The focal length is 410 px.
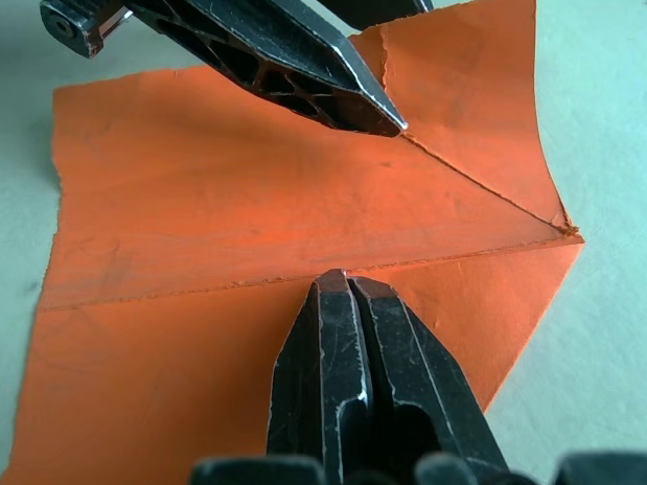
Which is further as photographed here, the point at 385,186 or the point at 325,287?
the point at 385,186

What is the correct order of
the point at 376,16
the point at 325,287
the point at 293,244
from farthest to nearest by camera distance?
the point at 376,16, the point at 293,244, the point at 325,287

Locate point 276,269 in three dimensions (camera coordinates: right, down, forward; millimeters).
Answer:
(-13, 7, 111)

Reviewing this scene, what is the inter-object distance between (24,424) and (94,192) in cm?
6.5

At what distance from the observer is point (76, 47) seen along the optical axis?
112 millimetres

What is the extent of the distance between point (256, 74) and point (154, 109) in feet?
0.171

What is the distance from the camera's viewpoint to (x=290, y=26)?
0.098m

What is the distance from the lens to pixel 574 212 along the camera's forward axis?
0.379 ft

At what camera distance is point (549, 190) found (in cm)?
11.9

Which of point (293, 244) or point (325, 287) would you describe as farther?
point (293, 244)

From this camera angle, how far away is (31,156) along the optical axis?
13.9 cm

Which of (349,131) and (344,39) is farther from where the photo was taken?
(349,131)

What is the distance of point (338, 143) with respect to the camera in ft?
0.419

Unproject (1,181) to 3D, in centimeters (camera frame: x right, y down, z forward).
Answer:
(-11.0, -2.1, 13.6)

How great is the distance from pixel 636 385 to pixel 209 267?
0.360ft

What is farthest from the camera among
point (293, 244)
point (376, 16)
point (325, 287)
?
point (376, 16)

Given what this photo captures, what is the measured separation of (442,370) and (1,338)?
0.372ft

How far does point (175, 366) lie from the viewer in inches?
3.86

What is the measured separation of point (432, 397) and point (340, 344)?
1.6 centimetres

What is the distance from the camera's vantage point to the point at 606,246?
11.1 cm

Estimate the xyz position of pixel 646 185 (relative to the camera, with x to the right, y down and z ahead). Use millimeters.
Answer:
(95, -17, 118)

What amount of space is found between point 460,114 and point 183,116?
0.303 ft

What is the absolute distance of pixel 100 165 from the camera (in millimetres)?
128
